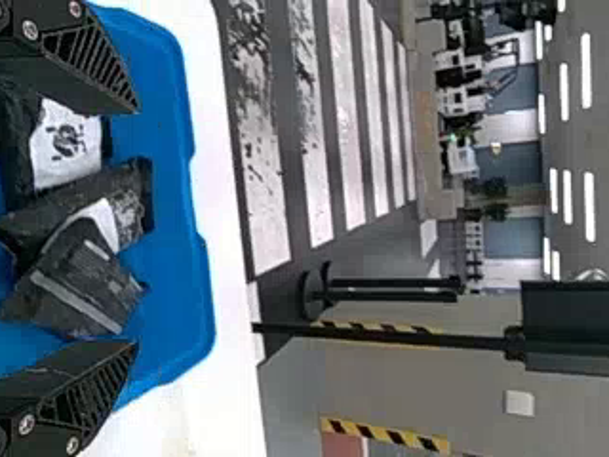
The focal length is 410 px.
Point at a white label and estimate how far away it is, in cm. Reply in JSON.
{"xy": [67, 136], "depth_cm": 32.1}
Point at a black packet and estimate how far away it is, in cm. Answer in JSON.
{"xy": [78, 294], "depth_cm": 30.2}
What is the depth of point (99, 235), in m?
0.318
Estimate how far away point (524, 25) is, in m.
5.603
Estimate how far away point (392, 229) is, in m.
4.857
